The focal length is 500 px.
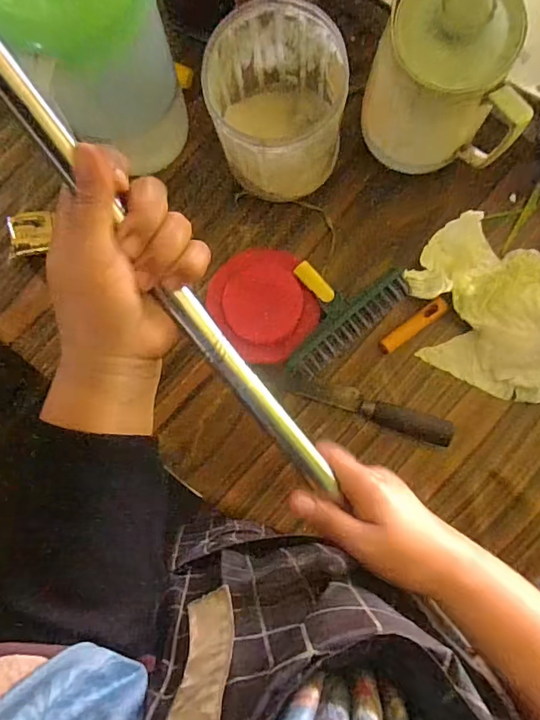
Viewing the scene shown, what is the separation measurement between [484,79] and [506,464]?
16.68 inches

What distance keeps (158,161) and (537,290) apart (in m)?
0.488

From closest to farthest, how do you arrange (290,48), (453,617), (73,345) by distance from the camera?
(73,345) → (453,617) → (290,48)

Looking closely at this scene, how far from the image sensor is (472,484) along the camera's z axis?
2.010 ft

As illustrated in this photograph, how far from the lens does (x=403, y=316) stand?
1.995 feet

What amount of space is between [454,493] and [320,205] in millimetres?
393

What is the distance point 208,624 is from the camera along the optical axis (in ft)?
0.942

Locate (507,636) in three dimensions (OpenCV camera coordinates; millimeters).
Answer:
(138, 160, 290)

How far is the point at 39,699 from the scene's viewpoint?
222 millimetres

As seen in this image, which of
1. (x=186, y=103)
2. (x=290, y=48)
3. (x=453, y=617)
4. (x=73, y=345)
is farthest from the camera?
(x=186, y=103)

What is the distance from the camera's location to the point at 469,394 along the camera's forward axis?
0.618m

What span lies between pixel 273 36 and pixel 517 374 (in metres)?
0.470

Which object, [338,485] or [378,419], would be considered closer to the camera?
[338,485]

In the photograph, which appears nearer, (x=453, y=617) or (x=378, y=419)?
(x=453, y=617)

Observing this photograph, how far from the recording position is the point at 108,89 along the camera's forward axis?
0.539 metres

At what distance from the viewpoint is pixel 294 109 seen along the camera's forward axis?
64.4 cm

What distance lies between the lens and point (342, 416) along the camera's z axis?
0.614m

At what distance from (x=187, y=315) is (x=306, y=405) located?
0.350m

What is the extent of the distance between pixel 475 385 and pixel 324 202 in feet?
0.965

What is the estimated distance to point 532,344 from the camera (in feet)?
1.895

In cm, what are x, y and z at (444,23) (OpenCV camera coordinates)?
(15.0, -28.8, 43.4)

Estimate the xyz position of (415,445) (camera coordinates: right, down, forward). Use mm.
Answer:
(178, 105, 615)
